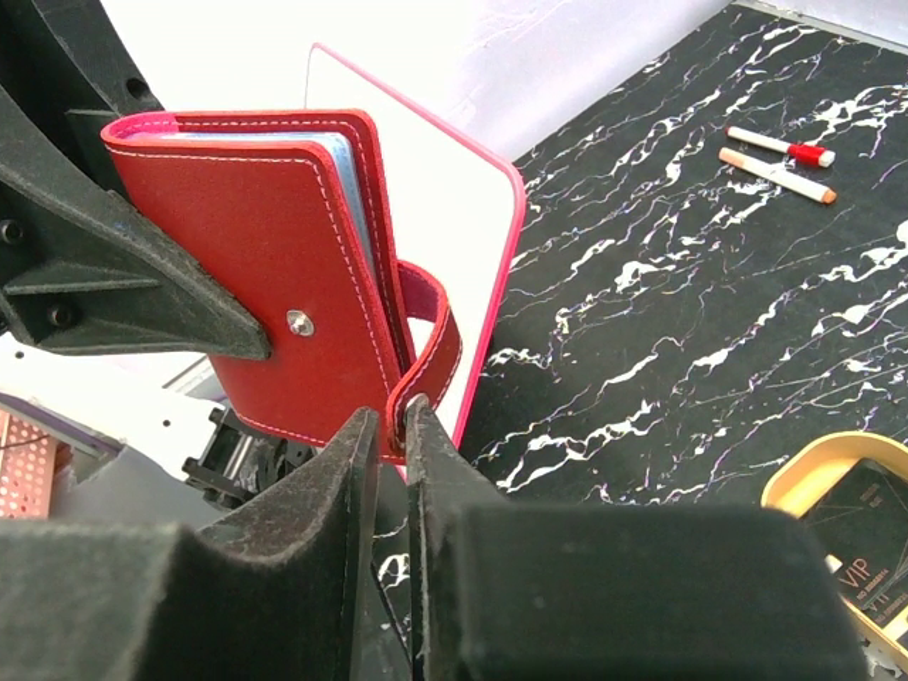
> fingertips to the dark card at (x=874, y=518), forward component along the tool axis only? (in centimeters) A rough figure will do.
8 cm
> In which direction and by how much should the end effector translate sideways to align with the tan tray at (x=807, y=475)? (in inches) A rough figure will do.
11 in right
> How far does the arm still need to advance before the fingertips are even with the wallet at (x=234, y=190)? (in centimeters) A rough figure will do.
4 cm
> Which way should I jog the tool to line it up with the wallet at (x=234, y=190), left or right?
Left
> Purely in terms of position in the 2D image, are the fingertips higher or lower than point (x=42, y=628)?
Higher
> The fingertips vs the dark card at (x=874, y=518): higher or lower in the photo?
Higher
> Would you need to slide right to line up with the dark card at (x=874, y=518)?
Yes
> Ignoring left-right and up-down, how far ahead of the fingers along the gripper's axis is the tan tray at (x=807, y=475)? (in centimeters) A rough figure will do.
11 cm
